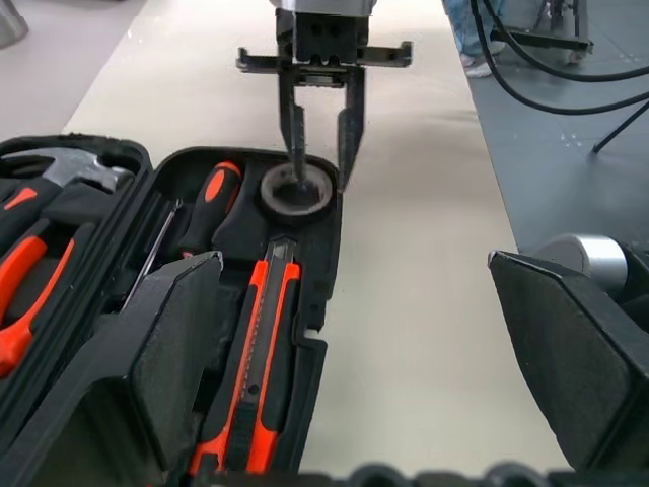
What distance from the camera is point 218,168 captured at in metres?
0.29

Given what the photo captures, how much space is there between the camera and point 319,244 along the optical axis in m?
0.25

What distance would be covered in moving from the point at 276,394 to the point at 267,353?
0.069 feet

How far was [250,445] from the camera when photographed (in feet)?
0.60

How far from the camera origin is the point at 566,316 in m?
0.07

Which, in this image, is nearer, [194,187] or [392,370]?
[392,370]

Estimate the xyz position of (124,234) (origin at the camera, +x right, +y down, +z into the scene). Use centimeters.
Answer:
(-12.6, -0.8, 25.1)

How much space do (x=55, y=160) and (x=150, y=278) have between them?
29.0cm

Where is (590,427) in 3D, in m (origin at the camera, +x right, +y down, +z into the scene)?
(0.045, 0.031, 0.067)

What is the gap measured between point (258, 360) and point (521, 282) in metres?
0.15

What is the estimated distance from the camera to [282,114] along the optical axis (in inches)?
9.44

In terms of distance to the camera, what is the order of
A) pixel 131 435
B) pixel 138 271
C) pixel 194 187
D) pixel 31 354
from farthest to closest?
pixel 194 187, pixel 138 271, pixel 31 354, pixel 131 435

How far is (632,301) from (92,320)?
1.146 feet

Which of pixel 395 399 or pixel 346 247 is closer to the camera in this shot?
pixel 395 399

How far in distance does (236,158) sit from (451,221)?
0.16 meters

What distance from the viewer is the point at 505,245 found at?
269 millimetres

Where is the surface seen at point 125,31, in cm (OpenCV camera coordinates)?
(-23.9, -26.0, 47.6)

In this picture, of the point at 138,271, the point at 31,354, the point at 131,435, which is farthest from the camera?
the point at 138,271

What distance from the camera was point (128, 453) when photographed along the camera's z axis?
63 mm

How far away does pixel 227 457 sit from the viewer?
18.3 cm

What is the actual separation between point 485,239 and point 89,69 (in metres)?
0.44

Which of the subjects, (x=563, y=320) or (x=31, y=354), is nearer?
(x=563, y=320)

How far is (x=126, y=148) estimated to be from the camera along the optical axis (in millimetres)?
306
